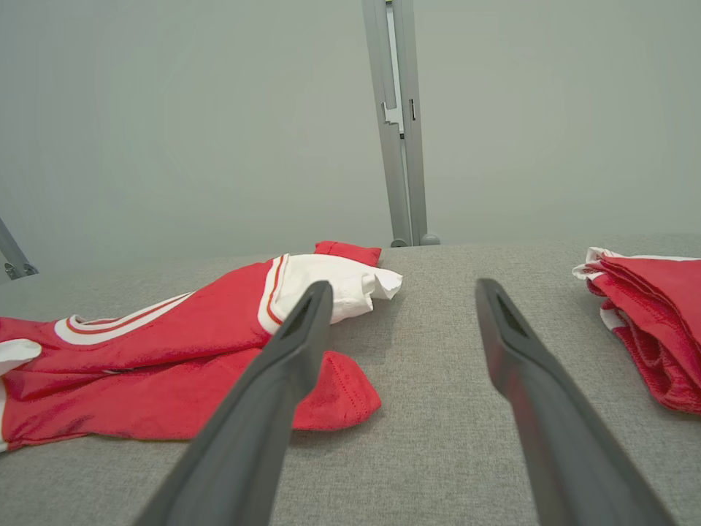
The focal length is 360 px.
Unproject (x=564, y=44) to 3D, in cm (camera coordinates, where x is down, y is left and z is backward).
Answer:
(-35.2, -34.2, -53.2)

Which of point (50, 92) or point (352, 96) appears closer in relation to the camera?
point (352, 96)

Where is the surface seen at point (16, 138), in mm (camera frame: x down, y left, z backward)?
(-271, 726, -823)

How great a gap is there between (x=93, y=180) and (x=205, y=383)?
0.791 m

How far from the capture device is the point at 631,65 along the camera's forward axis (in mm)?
523

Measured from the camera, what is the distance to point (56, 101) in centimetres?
75.9

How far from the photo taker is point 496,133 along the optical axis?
0.620m

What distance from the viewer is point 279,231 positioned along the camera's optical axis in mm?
809

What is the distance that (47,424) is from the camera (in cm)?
27.0

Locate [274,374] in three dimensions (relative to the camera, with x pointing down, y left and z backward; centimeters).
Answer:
(2.3, 1.6, -7.7)

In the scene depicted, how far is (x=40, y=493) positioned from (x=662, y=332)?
1.307ft

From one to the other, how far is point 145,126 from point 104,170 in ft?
0.533

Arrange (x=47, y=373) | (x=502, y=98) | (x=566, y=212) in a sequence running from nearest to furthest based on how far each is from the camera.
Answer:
1. (x=47, y=373)
2. (x=502, y=98)
3. (x=566, y=212)

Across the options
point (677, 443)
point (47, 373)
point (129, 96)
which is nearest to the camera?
point (677, 443)

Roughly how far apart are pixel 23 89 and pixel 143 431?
869 mm

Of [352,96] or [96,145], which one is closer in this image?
[352,96]

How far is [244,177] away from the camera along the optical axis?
76.0cm

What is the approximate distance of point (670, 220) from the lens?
2.048 feet

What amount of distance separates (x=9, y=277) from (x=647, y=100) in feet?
4.987

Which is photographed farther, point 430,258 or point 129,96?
point 129,96

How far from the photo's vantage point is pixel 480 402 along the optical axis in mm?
224

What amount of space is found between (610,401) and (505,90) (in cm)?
54.6

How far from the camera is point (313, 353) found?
0.088 metres
